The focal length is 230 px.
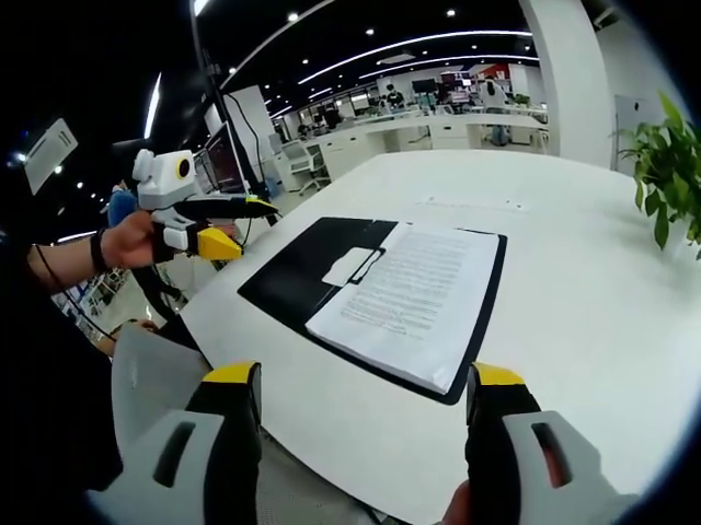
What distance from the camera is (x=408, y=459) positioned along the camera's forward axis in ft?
0.542

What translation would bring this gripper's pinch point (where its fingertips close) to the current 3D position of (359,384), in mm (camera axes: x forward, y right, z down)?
(125, -3, 77)

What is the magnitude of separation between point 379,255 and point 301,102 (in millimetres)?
5963

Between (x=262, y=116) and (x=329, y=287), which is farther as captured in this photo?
(x=262, y=116)

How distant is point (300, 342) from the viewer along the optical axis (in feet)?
1.062

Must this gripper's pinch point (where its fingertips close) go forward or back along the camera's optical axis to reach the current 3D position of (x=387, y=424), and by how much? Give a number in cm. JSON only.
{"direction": "forward", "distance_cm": 7.7}

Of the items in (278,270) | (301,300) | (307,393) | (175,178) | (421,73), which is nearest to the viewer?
(175,178)

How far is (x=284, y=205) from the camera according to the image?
10.995 feet

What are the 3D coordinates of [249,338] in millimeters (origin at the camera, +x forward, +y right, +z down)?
(358, -191, 123)

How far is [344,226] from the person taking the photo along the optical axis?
1.875 feet

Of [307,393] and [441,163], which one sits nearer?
[307,393]

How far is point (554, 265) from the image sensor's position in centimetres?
28.4

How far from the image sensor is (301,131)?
4.557 m

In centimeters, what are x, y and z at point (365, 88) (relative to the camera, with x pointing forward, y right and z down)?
(467.3, 15.8, -465.1)

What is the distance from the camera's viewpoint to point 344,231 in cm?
55.4

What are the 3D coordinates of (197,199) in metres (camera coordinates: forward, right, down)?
(0.246, -0.217, -0.091)

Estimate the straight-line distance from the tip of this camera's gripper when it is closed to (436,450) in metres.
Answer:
0.143

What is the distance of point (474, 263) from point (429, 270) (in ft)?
0.249

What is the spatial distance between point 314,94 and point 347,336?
245.20 inches

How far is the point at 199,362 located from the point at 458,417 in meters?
0.432

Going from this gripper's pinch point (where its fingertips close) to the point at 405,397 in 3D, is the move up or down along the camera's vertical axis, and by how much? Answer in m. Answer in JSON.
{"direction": "down", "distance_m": 0.081}

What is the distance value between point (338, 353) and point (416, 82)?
20.570 ft

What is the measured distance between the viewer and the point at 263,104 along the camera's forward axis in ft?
12.076

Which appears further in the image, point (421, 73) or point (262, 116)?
point (421, 73)

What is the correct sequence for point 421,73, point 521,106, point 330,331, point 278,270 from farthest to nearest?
point 421,73, point 521,106, point 278,270, point 330,331

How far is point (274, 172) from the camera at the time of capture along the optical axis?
380.8 cm

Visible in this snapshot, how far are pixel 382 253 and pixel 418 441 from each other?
0.318m
